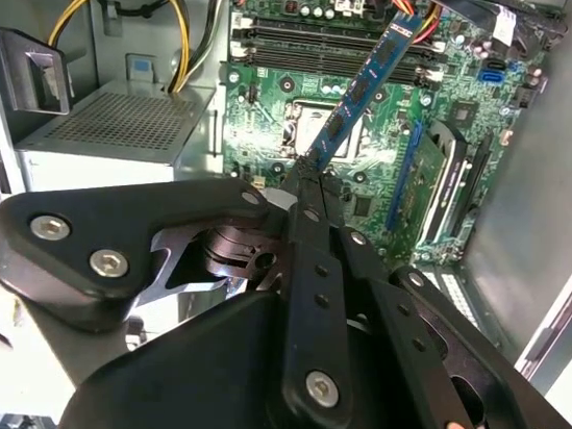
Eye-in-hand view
From where the picture was taken, the spot at [477, 134] is about three hundred fifty-two millimetres away.
Seen from the camera, the spot at [389, 218] lies at a depth of three hundred ninety-two millimetres.
Subtracting the depth of the spot at [144, 236] from that of the spot at [265, 114] gives two hundred sixty-three millimetres.
The estimated depth of the spot at [393, 251] from the camera is three hundred seventy-five millimetres.
The spot at [257, 173] is at a depth of three hundred seventy-four millimetres.
In this image, the depth of the spot at [163, 54] is roughly three hundred thirty millimetres.
The distance separating the spot at [163, 54] and the spot at [393, 251] is roughly two hundred fifty-eight millimetres.
Measured in 3D, the distance from the spot at [389, 218] to the spot at [257, 173] is one hundred thirty millimetres.
